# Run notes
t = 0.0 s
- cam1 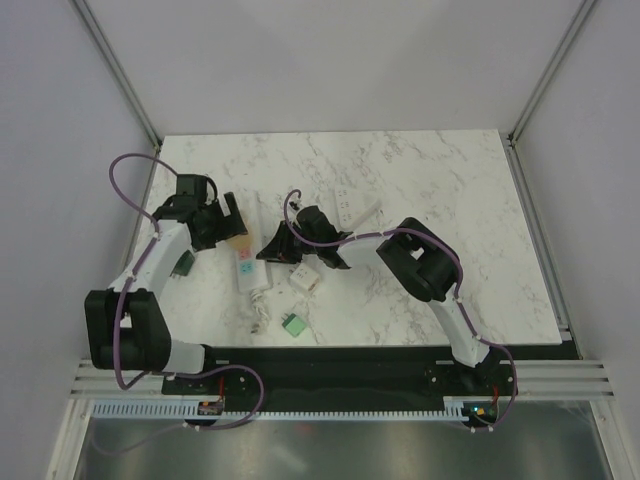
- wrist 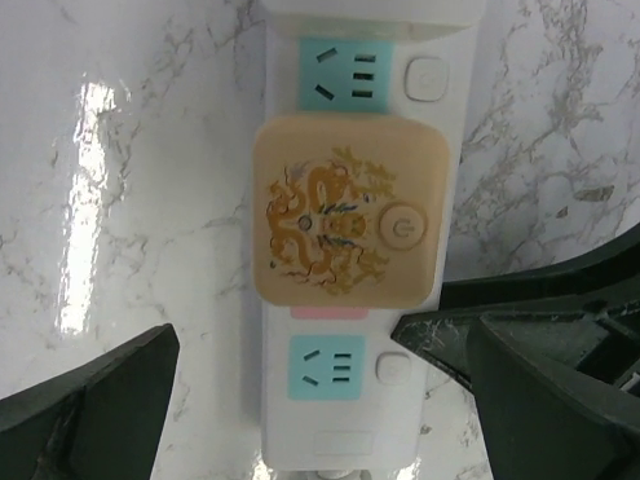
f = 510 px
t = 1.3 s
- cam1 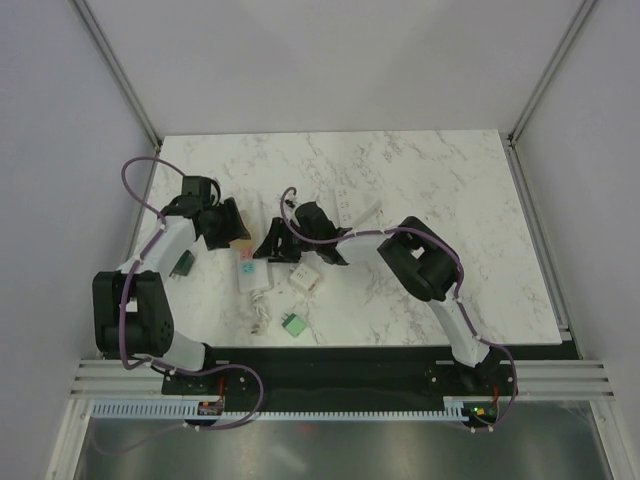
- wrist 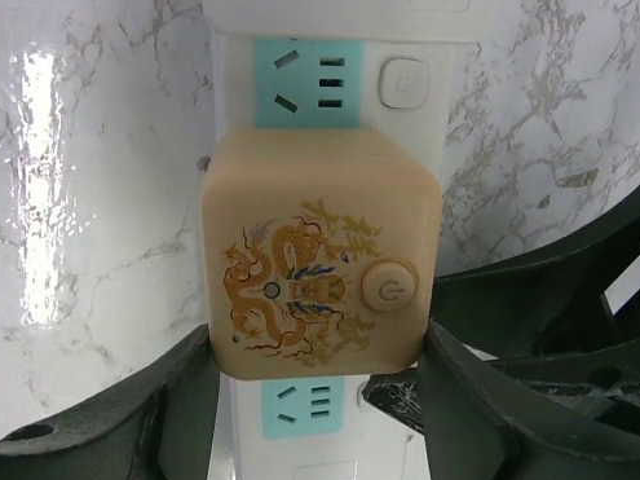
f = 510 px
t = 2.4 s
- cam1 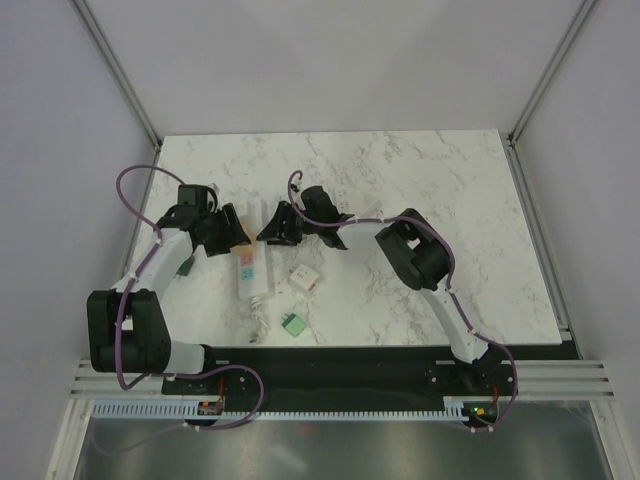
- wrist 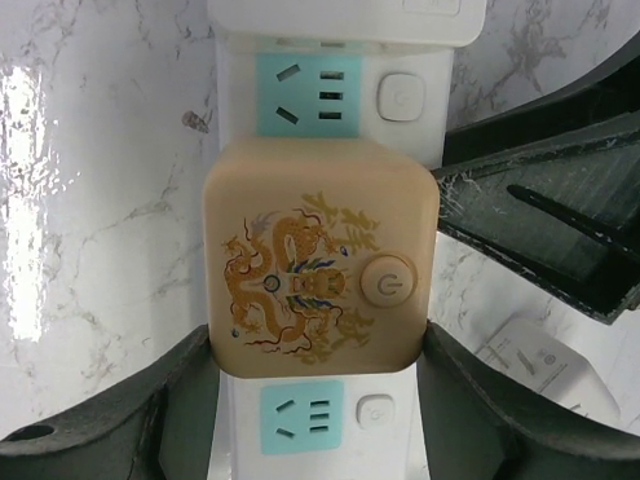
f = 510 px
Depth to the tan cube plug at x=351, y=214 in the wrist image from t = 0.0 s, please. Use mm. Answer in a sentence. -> It's about 147 mm away.
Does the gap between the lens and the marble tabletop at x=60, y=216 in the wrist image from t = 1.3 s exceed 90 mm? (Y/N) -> Y
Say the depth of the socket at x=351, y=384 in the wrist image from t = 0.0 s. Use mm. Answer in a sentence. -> The depth is 238 mm.
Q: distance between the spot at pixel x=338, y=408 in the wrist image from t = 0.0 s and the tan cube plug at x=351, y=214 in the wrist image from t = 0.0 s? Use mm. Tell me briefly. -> Best guess: 129 mm.
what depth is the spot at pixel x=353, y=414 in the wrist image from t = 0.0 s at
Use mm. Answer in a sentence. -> Its depth is about 243 mm.
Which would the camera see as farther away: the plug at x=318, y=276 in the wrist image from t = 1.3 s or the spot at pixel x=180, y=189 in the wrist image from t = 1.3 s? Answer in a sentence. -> The spot at pixel x=180, y=189 in the wrist image from t = 1.3 s is the more distant one.
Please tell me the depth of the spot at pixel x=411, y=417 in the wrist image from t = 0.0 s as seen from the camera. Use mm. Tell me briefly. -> Close to 252 mm.
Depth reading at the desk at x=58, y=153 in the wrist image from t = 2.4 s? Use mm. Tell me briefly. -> Maybe 180 mm.
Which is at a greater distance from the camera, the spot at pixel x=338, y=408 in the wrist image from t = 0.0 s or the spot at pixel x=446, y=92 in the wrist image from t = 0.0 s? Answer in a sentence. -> The spot at pixel x=338, y=408 in the wrist image from t = 0.0 s is deeper.
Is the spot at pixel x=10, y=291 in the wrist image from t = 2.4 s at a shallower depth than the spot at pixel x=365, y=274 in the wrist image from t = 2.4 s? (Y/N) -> N
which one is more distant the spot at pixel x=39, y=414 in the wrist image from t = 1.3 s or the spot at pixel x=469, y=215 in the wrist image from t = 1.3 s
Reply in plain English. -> Farther: the spot at pixel x=469, y=215 in the wrist image from t = 1.3 s
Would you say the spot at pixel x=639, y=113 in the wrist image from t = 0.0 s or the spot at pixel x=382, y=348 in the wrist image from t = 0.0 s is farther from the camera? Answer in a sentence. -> The spot at pixel x=639, y=113 in the wrist image from t = 0.0 s, it's more distant.
